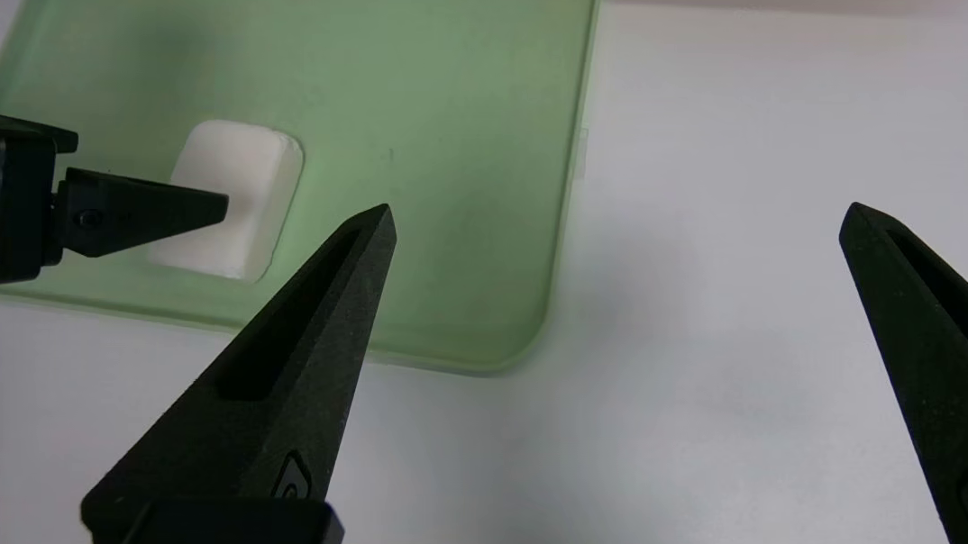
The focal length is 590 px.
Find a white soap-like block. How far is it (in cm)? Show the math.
Pixel: (242, 159)
Endpoints: (206, 273), (250, 124)
Apparent size = sqrt((250 - 206)^2 + (273 - 124)^2) = 155 px
Actual size ≈ 8.4 cm
Depth = focal length * actual size / apparent size = 590 * 8.4 / 155 = 32.0 cm
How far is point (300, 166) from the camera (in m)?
0.340
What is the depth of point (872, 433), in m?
0.274
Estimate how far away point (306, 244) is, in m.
0.328
